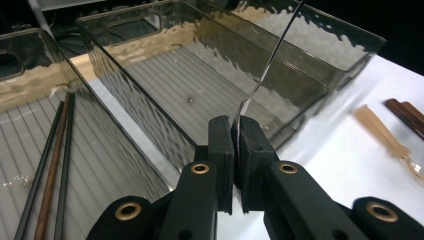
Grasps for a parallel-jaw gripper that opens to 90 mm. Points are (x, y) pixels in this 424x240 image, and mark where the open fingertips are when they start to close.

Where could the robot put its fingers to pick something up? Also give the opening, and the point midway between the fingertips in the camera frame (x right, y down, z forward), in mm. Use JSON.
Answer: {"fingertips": [[367, 141], [392, 129]], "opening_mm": 55, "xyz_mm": [226, 21, 289]}

